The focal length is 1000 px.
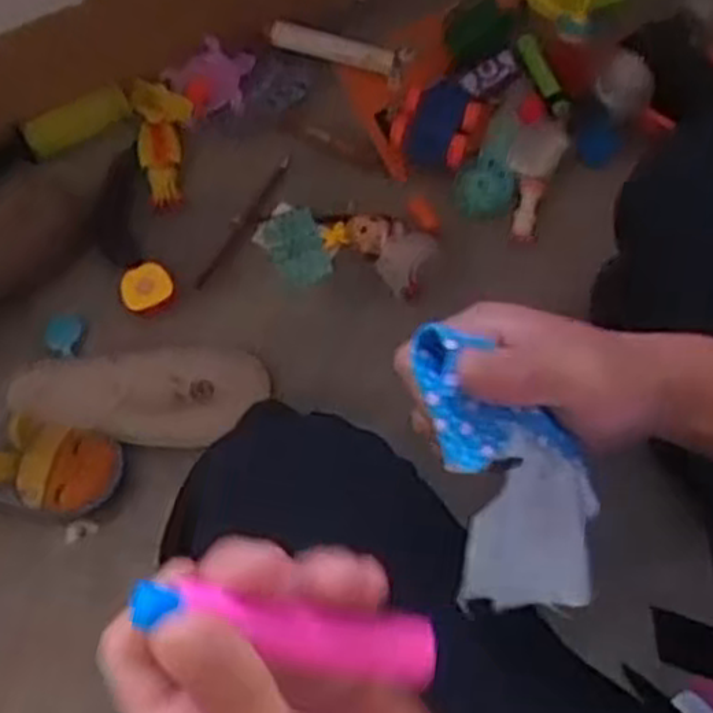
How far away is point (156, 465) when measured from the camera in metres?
0.965

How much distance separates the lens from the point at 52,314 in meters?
1.003

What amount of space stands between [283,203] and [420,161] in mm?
160

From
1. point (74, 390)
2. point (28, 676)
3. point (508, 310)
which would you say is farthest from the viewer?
point (74, 390)

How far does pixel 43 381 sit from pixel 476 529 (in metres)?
0.694

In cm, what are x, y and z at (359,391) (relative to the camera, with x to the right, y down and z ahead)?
(0.3, 3.5, 102.0)

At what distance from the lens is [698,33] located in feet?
3.559

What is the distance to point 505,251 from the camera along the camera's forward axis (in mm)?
1025

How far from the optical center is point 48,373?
1.010m

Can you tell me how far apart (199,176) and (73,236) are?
0.151 meters

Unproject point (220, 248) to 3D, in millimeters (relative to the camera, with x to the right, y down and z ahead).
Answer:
(-148, -117, 1080)

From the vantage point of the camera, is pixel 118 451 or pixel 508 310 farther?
pixel 118 451

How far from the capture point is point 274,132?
3.548 ft

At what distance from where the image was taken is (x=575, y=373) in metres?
0.383

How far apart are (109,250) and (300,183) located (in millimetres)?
216

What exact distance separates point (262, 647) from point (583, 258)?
2.636 ft

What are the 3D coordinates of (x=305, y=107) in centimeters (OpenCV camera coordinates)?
(-5.5, -26.7, 106.6)

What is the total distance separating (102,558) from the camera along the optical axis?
94.9 centimetres

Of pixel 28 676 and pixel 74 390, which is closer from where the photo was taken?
pixel 28 676

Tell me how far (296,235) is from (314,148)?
103mm

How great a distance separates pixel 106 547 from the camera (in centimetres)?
95.1

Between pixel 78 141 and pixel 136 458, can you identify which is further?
pixel 78 141

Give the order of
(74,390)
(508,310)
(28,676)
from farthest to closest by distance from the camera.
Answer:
(74,390) > (28,676) > (508,310)
